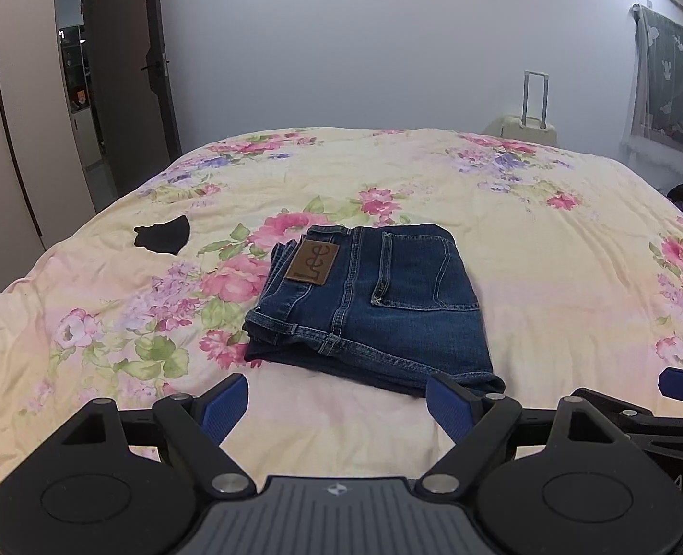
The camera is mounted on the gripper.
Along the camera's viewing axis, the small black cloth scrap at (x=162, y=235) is 0.6 meters out.
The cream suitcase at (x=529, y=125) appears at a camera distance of 1.9 meters.
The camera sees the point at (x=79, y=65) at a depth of 3.1 meters.
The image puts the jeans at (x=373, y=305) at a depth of 0.4 meters.
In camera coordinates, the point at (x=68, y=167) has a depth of 1.4 meters.
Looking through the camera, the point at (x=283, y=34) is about 1.9 meters away.
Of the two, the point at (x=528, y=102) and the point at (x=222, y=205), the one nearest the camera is the point at (x=222, y=205).
